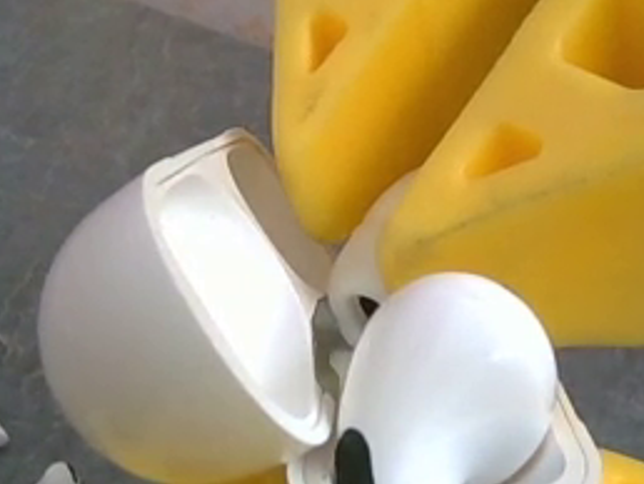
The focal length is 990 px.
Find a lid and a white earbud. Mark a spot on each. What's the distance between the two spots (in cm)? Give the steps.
Lid: at (180, 295), depth ≈ 6.5 cm
White earbud: at (448, 402), depth ≈ 6.1 cm
Difference in the image plane ≈ 1.9 cm
Depth difference = 6.5 - 6.1 = 0.4 cm
Straight-line distance = sqrt(difference in the image plane^2 + depth difference^2) = sqrt(1.9^2 + 0.4^2) = 1.9 cm
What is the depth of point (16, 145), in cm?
56.3
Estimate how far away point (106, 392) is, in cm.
6.8
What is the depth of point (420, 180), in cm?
8.3
